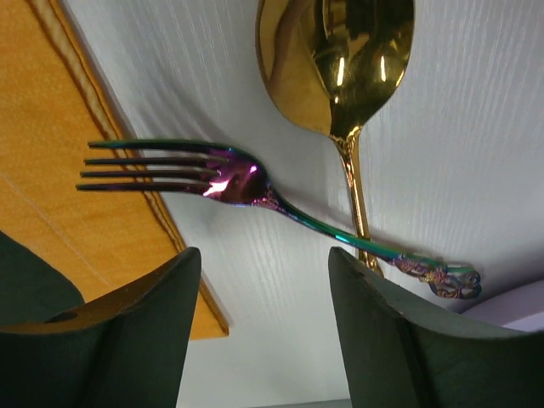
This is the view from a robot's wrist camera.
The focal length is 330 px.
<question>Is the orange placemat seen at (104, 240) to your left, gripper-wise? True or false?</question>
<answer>true</answer>
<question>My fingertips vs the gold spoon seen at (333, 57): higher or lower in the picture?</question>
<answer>lower</answer>
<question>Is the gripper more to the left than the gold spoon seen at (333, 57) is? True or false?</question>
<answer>true</answer>
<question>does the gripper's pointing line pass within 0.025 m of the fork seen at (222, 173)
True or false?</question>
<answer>false</answer>
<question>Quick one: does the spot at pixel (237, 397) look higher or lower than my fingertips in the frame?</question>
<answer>lower</answer>
